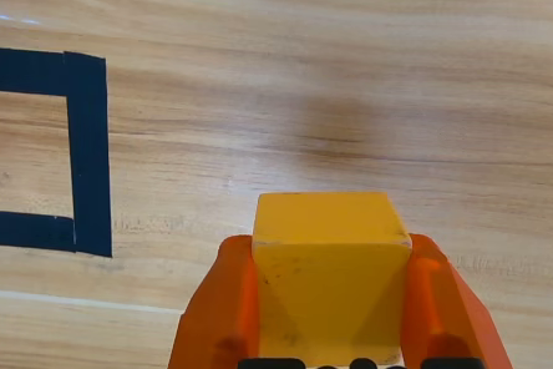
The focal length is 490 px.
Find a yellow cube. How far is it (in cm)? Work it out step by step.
Pixel: (330, 252)
Opposite edges: (259, 279), (404, 279)
Size in pixels = 404 - 259 = 145 px
Actual size ≈ 3.9 cm
Depth = focal length · actual size / size in pixels = 490 · 3.9 / 145 = 13.2 cm
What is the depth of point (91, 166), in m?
0.245
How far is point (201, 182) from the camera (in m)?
0.245
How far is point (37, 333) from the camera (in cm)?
28.0
